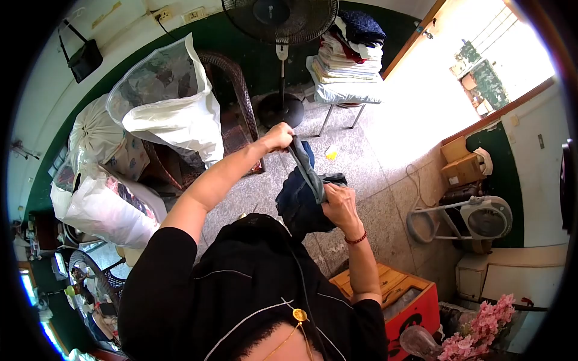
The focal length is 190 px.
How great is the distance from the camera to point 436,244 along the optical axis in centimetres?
134.1

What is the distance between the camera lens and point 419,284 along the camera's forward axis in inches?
24.11

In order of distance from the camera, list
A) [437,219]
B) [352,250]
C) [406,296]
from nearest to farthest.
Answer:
[352,250] → [406,296] → [437,219]

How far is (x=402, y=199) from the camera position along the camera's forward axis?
1497 mm

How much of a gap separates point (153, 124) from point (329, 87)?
85.5 centimetres

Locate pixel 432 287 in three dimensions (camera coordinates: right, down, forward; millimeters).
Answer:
(585, 417, 521)

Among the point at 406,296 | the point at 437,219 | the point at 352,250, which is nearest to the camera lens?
the point at 352,250

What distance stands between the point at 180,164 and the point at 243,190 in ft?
1.715

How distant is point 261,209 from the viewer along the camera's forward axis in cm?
137.1

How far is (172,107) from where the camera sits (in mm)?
465

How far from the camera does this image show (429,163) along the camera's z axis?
5.208 feet

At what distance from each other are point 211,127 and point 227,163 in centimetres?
54.8

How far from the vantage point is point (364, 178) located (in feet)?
4.859

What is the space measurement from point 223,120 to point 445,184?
223.1 centimetres

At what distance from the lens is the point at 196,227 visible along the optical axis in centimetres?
27.4

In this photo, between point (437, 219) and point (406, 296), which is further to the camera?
point (437, 219)

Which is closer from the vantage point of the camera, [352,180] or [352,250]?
[352,250]

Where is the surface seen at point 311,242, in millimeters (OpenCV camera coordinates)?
(147, 423, 1362)

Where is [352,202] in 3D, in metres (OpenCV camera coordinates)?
(0.126, 0.033, 0.374)

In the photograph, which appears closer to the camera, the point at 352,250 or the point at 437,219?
the point at 352,250

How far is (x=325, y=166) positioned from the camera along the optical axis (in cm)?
144.2

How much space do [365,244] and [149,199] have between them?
1.050 meters

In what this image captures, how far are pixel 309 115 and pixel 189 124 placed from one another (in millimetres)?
1152
